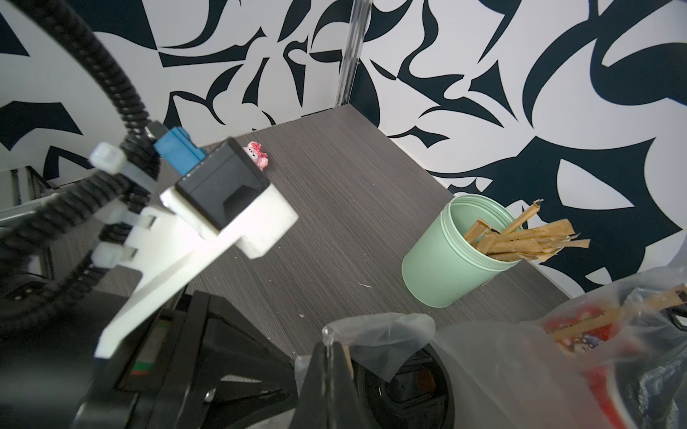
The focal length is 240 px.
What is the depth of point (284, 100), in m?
0.66
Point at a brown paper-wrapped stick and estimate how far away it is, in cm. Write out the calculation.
Location: (480, 225)
Opposite edges: (466, 241), (485, 222)
Apparent span = sqrt((485 - 466)**2 + (241 - 222)**2) = 27 px
Real span ~ 3.3 cm
Distance = focal length * real span / apparent span = 240 * 3.3 / 27 = 29.3 cm
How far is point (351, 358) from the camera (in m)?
0.17
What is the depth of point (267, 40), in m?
0.53
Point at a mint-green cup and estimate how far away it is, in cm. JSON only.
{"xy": [444, 267], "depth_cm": 33.3}
